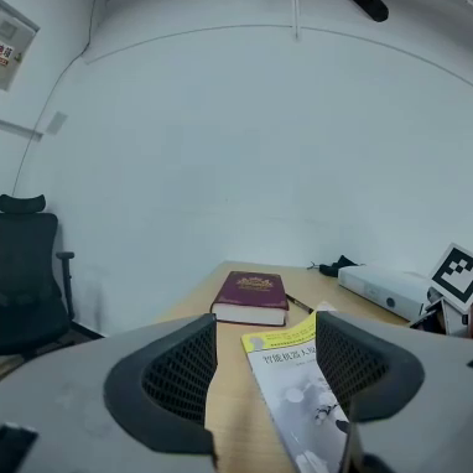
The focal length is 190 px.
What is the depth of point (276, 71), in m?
0.817
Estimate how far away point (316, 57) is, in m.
0.804
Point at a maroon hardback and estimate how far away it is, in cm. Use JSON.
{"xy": [244, 289], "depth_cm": 43.1}
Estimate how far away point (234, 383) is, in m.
0.200
